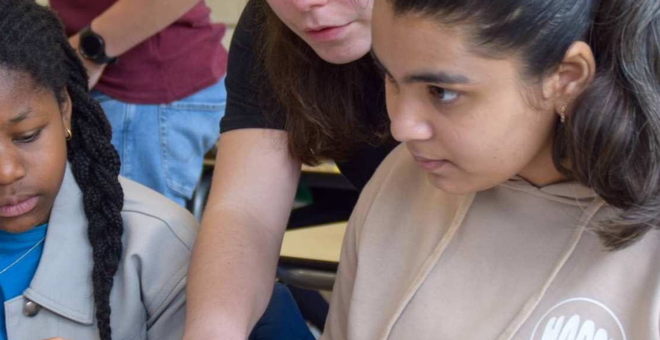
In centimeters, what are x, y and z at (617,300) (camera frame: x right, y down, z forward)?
(27, 12, 104)

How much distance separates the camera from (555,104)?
1.05m

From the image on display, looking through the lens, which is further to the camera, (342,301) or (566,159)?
(342,301)

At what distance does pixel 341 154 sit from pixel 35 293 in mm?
470

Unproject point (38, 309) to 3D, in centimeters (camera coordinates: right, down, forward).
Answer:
(-41, 20, 150)

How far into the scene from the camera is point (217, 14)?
6191mm

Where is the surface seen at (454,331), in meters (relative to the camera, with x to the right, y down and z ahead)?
(0.13, 0.17, 1.14)

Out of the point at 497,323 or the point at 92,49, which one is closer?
the point at 497,323

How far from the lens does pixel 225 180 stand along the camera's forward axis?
1.46 metres

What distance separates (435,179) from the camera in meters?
1.08

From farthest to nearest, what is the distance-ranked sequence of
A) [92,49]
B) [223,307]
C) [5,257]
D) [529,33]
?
1. [92,49]
2. [5,257]
3. [223,307]
4. [529,33]

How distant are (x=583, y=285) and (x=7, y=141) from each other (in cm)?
80

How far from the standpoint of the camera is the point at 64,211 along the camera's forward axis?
154 cm

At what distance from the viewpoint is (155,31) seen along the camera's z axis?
1906 mm

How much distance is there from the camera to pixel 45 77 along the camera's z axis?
5.04 ft

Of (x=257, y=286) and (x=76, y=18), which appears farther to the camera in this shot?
(x=76, y=18)

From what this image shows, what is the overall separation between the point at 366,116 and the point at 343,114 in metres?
0.04

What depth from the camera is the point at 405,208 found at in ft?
4.22

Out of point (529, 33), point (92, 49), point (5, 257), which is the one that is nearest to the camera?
point (529, 33)

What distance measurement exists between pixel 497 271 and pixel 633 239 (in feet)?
0.56

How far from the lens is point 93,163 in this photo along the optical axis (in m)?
1.59

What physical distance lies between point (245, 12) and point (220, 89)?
0.50m

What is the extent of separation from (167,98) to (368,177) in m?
0.58
